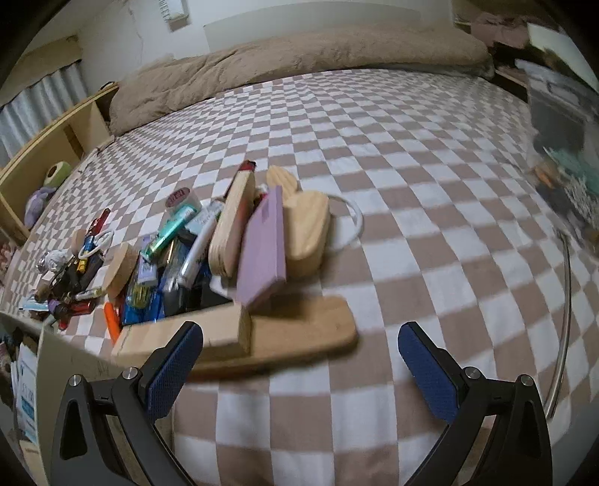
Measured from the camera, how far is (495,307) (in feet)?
0.421

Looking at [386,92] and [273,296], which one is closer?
[273,296]

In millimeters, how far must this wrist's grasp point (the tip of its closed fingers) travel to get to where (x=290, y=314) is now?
25

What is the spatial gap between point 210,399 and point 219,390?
0.43 inches

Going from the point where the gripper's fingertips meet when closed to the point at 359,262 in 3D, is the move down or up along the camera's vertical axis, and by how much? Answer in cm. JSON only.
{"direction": "up", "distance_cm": 3.2}

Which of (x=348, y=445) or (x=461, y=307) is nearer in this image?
(x=348, y=445)

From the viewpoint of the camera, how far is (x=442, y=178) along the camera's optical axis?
23.2 centimetres

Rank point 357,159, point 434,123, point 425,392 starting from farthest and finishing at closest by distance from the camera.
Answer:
point 434,123 > point 357,159 > point 425,392

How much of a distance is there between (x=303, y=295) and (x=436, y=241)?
0.126 metres

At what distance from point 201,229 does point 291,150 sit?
0.194 meters

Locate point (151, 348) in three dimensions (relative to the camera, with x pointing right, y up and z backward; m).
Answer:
(-0.104, -0.064, -0.126)

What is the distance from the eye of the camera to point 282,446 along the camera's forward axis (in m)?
0.104

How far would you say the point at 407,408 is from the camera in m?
0.105

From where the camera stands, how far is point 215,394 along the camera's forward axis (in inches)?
5.19

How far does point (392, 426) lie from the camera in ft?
0.328

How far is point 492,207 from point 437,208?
0.259ft

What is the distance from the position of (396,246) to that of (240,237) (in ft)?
0.456

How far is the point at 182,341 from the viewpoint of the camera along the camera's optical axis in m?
0.087

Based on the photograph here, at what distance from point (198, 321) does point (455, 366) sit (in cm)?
14.6

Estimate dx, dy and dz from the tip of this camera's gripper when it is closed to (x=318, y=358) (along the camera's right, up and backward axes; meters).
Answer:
(0.010, -0.029, -0.008)

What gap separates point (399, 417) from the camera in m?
0.103

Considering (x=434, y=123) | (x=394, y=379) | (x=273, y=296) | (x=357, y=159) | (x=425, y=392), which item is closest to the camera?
(x=425, y=392)

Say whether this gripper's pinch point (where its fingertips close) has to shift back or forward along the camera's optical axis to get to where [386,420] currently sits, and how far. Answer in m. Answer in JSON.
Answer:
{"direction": "back", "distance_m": 0.026}

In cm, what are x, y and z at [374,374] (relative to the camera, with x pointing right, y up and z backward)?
(4.5, -7.2, -12.5)

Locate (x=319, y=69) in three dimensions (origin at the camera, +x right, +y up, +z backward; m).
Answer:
(0.069, 0.749, -0.694)

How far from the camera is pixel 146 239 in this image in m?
0.234

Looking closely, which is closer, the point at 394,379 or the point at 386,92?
the point at 394,379
